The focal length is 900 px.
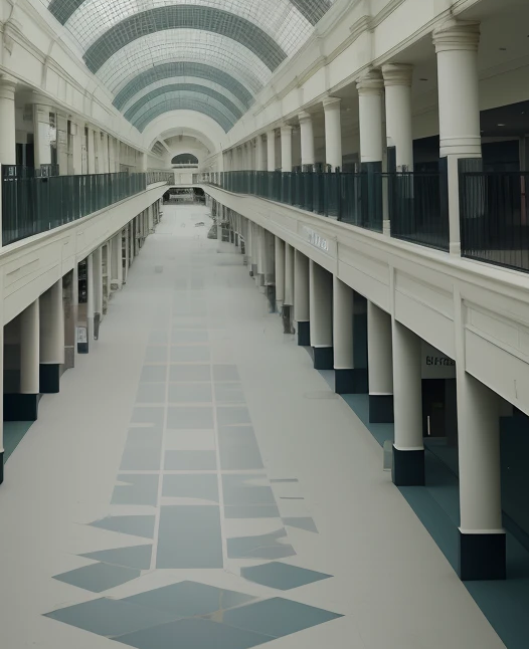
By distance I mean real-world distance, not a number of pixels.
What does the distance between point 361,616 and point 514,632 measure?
208 centimetres

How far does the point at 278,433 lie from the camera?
75.8 feet

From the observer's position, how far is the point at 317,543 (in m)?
16.0

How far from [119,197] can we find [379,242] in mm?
30727

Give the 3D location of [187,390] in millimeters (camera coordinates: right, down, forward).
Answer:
(-2390, 2013, 27813)

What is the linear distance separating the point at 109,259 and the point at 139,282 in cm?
720

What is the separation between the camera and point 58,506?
17656 millimetres

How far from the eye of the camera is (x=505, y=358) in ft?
39.1

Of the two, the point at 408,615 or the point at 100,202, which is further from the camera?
the point at 100,202

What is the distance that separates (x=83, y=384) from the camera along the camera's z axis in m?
28.7

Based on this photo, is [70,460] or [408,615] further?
[70,460]

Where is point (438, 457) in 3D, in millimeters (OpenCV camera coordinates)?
(3988, 3043, 21044)

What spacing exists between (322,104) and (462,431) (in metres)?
18.1

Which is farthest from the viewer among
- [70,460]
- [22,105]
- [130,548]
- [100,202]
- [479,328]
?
[100,202]

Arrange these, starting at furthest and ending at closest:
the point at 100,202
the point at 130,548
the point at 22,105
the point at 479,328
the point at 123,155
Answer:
the point at 123,155, the point at 100,202, the point at 22,105, the point at 130,548, the point at 479,328

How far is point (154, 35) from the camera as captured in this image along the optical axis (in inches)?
2423

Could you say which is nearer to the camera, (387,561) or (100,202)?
(387,561)

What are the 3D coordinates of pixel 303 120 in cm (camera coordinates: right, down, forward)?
(153, -822, 3595)

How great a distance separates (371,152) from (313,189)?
23.6 feet

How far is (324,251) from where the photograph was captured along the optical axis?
89.4 ft

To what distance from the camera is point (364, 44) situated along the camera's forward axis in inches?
824

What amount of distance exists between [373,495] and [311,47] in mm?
17314

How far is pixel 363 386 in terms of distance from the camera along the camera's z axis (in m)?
27.9
